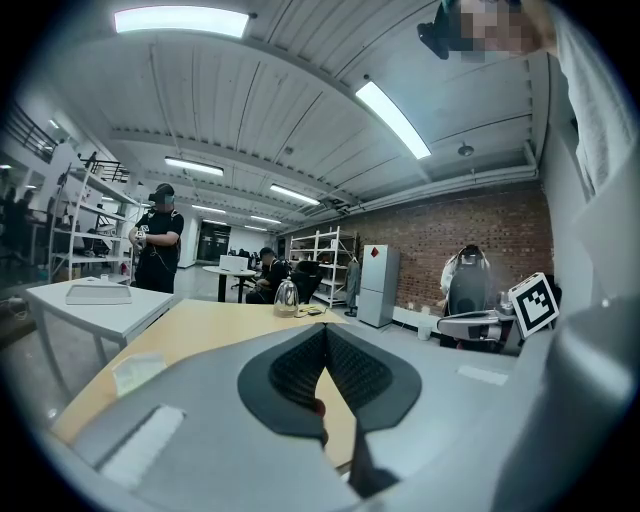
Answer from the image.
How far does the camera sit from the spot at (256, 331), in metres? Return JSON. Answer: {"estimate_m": 0.6}
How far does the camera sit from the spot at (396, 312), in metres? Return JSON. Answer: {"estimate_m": 2.7}
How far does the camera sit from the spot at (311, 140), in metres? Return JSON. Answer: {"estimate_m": 2.0}
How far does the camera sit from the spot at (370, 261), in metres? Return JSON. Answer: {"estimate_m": 2.7}
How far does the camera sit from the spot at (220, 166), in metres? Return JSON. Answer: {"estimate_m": 2.6}
